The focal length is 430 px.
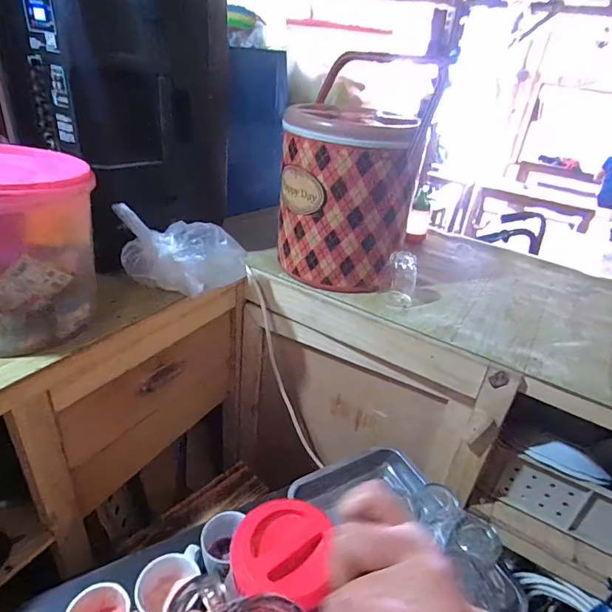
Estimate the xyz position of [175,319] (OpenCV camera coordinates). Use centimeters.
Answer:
(-25.1, 2.6, 83.4)

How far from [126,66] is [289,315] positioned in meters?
0.54

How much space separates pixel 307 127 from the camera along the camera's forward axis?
0.79m

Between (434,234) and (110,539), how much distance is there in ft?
3.52

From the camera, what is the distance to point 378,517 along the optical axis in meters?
0.23

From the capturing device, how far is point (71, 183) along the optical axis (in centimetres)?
60.6

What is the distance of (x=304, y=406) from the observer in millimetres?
1045

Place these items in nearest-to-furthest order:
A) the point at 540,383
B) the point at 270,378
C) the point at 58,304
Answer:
1. the point at 58,304
2. the point at 540,383
3. the point at 270,378

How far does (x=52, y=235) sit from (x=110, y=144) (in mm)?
255

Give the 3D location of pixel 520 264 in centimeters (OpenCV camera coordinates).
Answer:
(54.2, -10.3, 109.1)

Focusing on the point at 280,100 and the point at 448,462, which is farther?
the point at 280,100

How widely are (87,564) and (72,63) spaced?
0.87 metres

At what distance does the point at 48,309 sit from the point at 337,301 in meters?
0.49

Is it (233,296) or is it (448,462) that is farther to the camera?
(233,296)

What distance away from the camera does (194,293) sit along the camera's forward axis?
30.69 inches

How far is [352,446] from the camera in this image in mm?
1020

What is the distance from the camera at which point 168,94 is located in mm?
759

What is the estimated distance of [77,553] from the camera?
0.78m

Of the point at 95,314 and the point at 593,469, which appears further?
the point at 593,469

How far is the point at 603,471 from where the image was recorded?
81.1 cm

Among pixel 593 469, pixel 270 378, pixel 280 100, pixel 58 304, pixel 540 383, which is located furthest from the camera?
pixel 280 100

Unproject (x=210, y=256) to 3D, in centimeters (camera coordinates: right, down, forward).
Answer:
(-17.1, -8.8, 77.3)

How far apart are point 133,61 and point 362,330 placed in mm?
618
